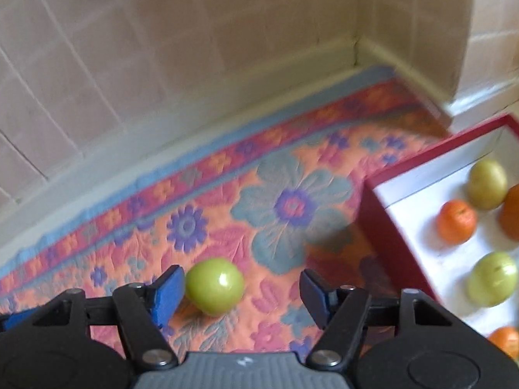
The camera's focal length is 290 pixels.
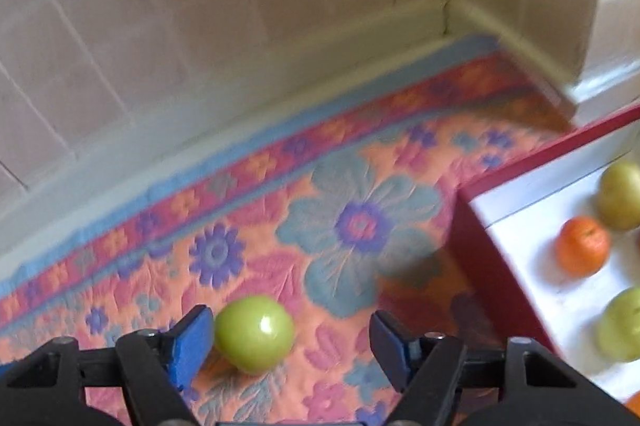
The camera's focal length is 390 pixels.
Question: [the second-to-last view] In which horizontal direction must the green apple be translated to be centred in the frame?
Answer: Left

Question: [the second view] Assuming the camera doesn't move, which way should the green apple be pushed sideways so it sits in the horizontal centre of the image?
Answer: Left

